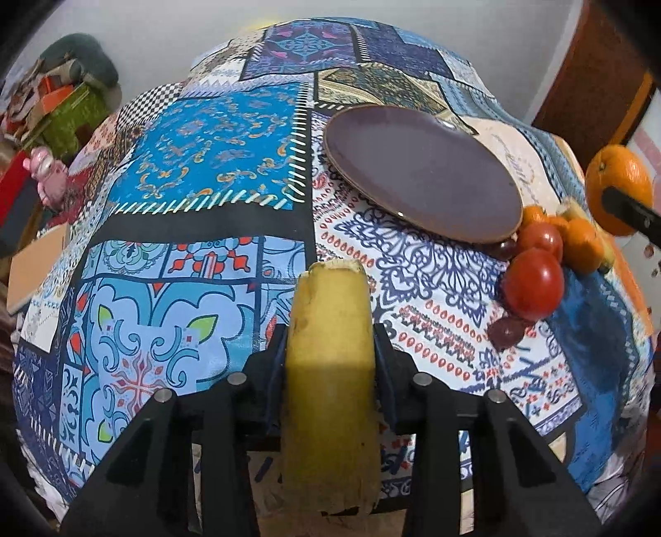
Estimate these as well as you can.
### Give the depth of pixel (140, 395) relative to the camera. No need to be exact.
I'd estimate 9 cm.

### Which one is deeper in the image, pixel (160, 292) or pixel (248, 118)?
Looks like pixel (248, 118).

### How much distance separates the camera from pixel (471, 114)? No need to be exact.
34 cm.

### Length of the straight line joining pixel (204, 344) and pixel (248, 118)? No need to be exact.
About 25 cm.

